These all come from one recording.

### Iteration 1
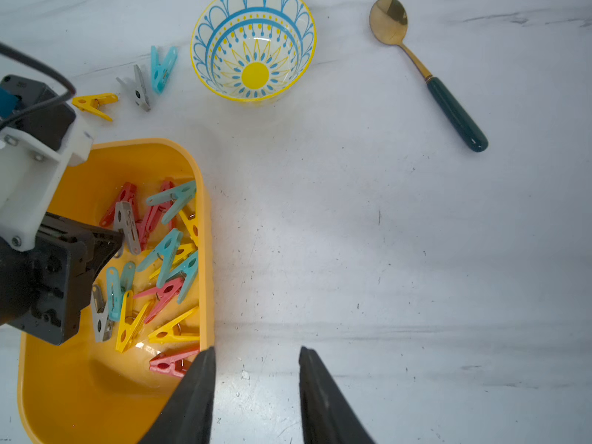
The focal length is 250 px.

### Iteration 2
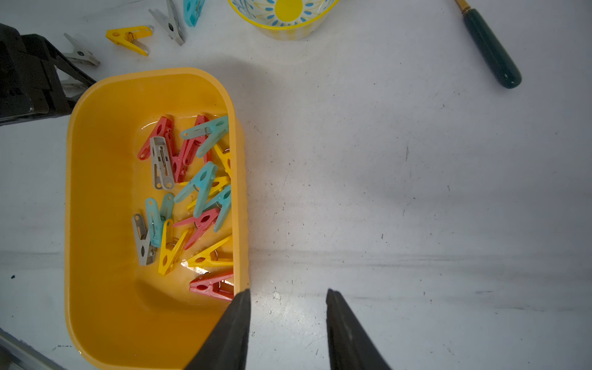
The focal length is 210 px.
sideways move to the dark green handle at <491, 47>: right: 20.1 cm
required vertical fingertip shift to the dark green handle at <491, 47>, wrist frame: up: 11.0 cm
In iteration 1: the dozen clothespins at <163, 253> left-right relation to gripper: left
